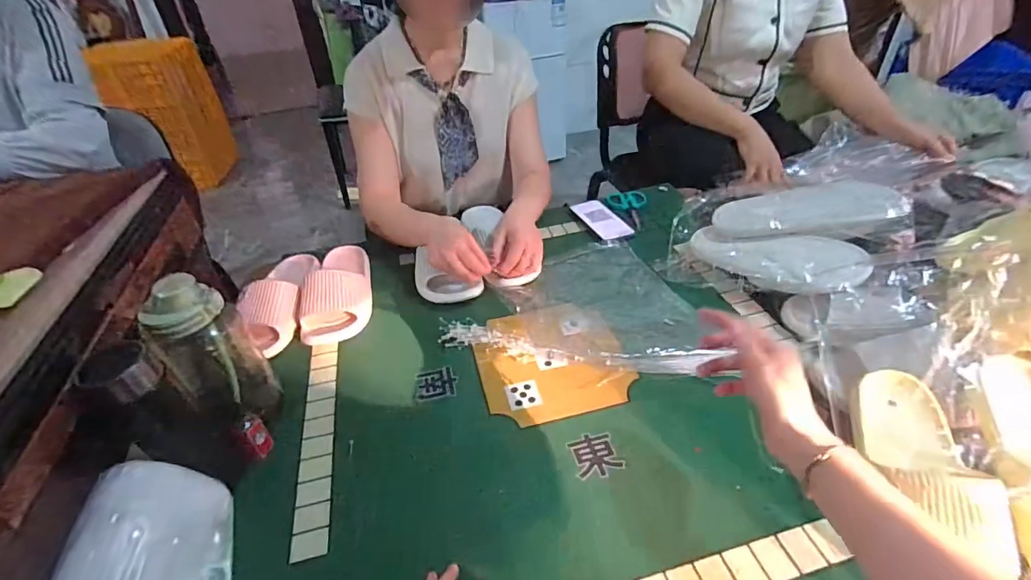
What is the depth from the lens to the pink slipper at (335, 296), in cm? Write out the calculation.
Edges: (335, 247), (335, 343)
True size across the view ≈ 17.0 cm
Size in pixels = 343 - 247 = 96 px
Focal length ≈ 470 px
Distance from the camera = focal length · true size / size in pixels = 470 · 17.0 / 96 = 83.2 cm
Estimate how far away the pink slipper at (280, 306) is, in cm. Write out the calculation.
Edges: (305, 253), (266, 358)
True size across the view ≈ 19.2 cm
Size in pixels = √((305 - 266)² + (358 - 253)²) = 112 px
Distance from the camera = focal length · true size / size in pixels = 470 · 19.2 / 112 = 80.6 cm
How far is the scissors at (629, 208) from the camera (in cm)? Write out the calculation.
Edges: (605, 202), (647, 202)
True size across the view ≈ 9.1 cm
Size in pixels = 647 - 605 = 42 px
Distance from the camera = focal length · true size / size in pixels = 470 · 9.1 / 42 = 101.8 cm
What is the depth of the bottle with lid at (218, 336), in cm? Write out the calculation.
Edges: (162, 276), (264, 416)
True size across the view ≈ 20.8 cm
Size in pixels = √((264 - 162)² + (416 - 276)²) = 173 px
Distance from the camera = focal length · true size / size in pixels = 470 · 20.8 / 173 = 56.5 cm
